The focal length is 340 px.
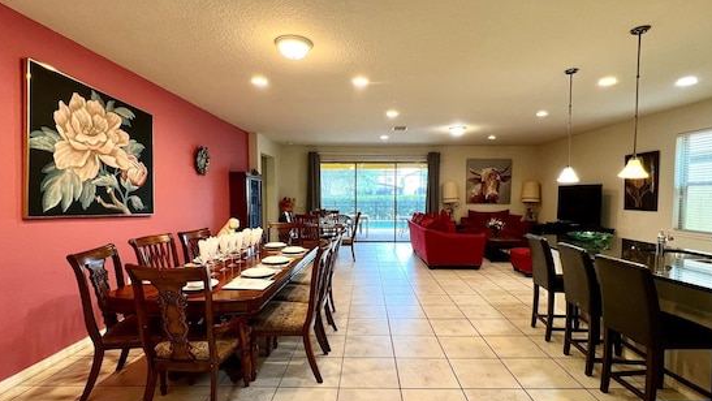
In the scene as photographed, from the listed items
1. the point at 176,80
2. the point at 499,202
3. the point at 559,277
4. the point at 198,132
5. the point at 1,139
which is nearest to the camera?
the point at 1,139

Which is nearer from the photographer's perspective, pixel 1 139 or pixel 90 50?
pixel 1 139

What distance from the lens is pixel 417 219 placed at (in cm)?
709

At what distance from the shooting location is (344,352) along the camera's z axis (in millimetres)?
2804

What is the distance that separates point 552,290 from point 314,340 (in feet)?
7.14

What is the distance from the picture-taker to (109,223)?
3.25 m

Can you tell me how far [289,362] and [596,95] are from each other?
4.65m

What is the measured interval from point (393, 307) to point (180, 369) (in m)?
2.49

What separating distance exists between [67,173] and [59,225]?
0.41 metres

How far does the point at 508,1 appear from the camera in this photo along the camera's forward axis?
2.22 m

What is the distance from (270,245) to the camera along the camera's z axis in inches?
141

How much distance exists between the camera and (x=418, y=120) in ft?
18.8

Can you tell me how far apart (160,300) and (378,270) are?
4.40 m

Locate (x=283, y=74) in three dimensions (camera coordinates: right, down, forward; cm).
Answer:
(-75, -130, 361)

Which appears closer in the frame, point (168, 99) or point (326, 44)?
point (326, 44)

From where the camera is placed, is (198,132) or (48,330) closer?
(48,330)

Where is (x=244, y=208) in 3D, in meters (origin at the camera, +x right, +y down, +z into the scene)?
(-1.94, 0.16, 5.98)

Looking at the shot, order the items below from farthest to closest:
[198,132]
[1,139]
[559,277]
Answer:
[198,132] > [559,277] > [1,139]

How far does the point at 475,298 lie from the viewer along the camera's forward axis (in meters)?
4.20

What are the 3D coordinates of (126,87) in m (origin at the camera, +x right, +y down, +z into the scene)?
(-2.27, -1.11, 3.50)

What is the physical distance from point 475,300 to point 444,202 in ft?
15.8

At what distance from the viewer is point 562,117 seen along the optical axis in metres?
5.45

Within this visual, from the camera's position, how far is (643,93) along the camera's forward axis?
4.05m
